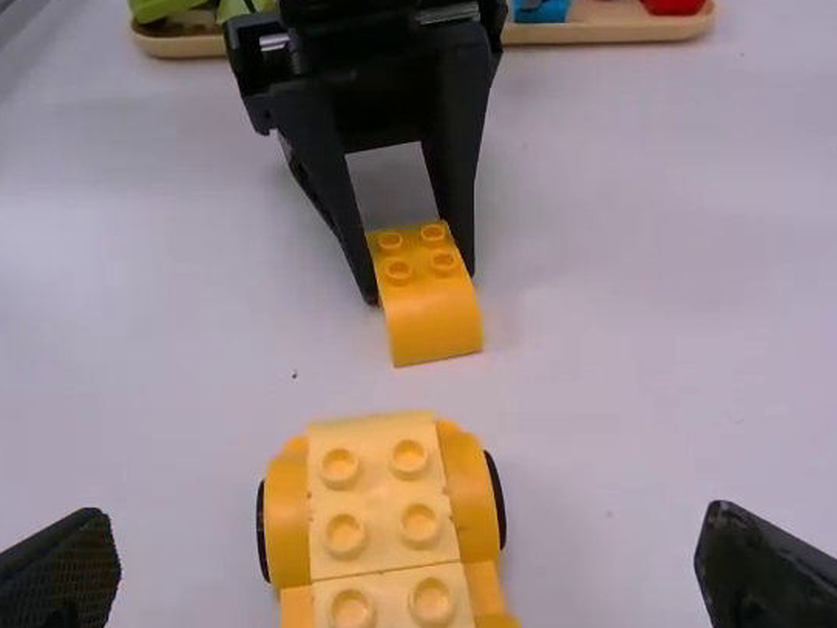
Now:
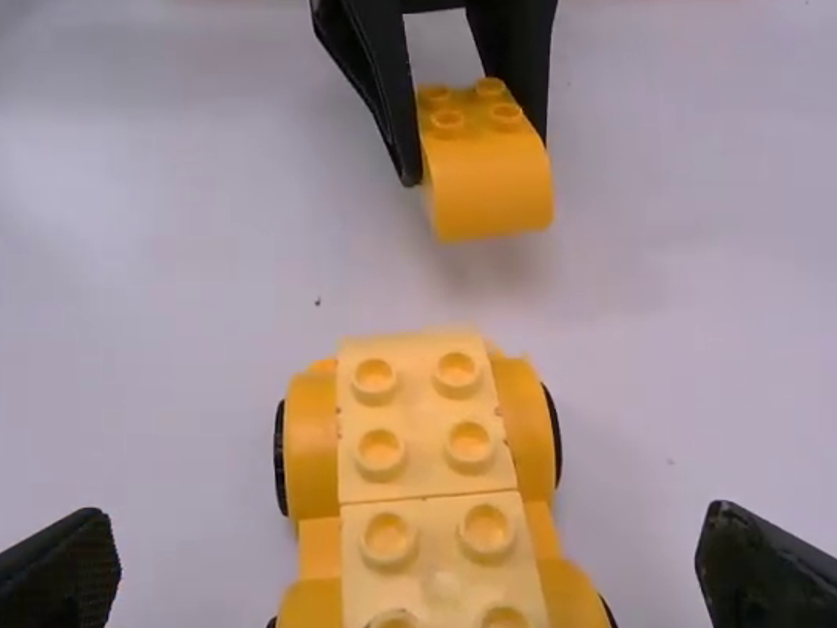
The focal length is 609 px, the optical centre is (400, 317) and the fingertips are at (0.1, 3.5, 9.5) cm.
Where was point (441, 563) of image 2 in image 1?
out of view
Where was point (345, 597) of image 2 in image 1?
out of view
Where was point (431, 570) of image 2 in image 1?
out of view
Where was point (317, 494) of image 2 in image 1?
[294, 565]
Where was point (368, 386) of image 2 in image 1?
[333, 474]
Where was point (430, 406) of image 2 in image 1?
[386, 490]
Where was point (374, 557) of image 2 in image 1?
out of view
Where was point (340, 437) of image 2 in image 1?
[311, 520]
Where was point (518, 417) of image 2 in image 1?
[464, 487]
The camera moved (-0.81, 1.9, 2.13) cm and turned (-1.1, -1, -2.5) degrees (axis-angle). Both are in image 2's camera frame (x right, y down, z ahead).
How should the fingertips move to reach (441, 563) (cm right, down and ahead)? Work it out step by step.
In image 1: out of view, so can't triangulate
Estimated depth ≈ 9.8 cm
Right of the camera = (x - centre x) · depth / focal length = (441 - 400) · 9.8 / 609 = 0.7 cm
Down from the camera = (y - centre y) · depth / focal length = (563 - 317) · 9.8 / 609 = 4.0 cm
From the fingertips = (right, down, depth) - fingertips = (0.7, 4.0, 9.8) - (0.1, 3.5, 9.5) = (0.6, 0.5, 0.3) cm
Is that point where the fingertips would close? yes
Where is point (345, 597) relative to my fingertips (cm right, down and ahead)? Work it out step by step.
In image 1: out of view, so can't triangulate
Estimated depth ≈ 9.5 cm
Right of the camera = (x - centre x) · depth / focal length = (345 - 400) · 9.5 / 609 = -0.9 cm
Down from the camera = (y - centre y) · depth / focal length = (597 - 317) · 9.5 / 609 = 4.4 cm
From the fingertips = (right, down, depth) - fingertips = (-0.9, 4.4, 9.5) - (0.1, 3.5, 9.5) = (-1.0, 0.9, 0.0) cm
Is that point where the fingertips would close? yes
